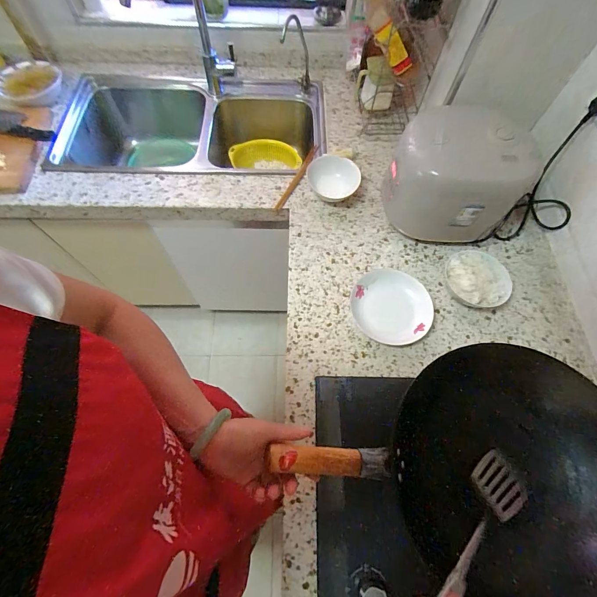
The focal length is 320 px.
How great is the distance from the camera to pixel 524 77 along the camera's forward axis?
0.66m

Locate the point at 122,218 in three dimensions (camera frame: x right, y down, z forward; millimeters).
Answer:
(-466, -211, 848)

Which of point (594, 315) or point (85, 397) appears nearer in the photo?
point (85, 397)

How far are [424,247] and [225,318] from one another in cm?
99.5

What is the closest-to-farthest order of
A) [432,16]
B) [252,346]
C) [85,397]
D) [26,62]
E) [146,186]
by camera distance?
[85,397]
[432,16]
[146,186]
[26,62]
[252,346]

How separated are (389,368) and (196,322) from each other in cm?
103.6

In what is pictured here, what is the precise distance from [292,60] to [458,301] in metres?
0.89

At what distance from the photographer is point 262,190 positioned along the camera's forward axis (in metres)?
0.82

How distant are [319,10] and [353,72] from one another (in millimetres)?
194

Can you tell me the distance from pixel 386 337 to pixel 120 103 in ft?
3.59

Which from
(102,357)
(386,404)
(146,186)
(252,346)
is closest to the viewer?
(102,357)

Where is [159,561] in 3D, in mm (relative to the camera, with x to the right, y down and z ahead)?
(-107, 202, 246)

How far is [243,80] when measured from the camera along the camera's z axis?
1022 millimetres

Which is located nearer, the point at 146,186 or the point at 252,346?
the point at 146,186

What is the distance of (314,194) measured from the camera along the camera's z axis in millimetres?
813

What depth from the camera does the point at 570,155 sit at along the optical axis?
66.8 cm

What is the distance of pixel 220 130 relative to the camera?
1052 millimetres

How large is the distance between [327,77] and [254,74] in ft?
0.77

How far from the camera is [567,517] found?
458mm

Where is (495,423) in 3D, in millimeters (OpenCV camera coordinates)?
(323, 204, 524)

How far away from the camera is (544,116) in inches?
28.14

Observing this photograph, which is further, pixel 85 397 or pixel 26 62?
pixel 26 62

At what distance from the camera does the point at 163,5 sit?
95.9cm
